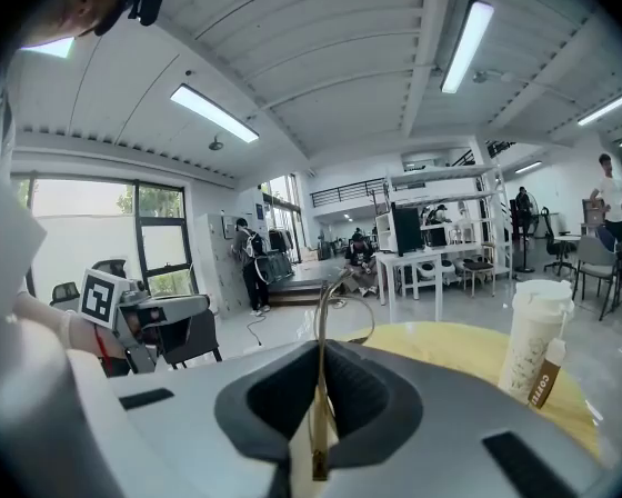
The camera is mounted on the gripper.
- How far is the surface at 186,159 from the surface at 464,306? Give it in meters.
- 4.76m.
- I wonder if the surface at 220,159 is further away from the camera than the surface at 297,326.
- Yes.
- checking depth order, the surface at 224,196 or the surface at 398,269 nearer the camera?
- The surface at 398,269.
- Please report the distance between the lens and the surface at 241,337. Give it in meters.
- 1.97m.
- Distance of the surface at 186,159 from the lens? Give it in meters.
- 2.47m.
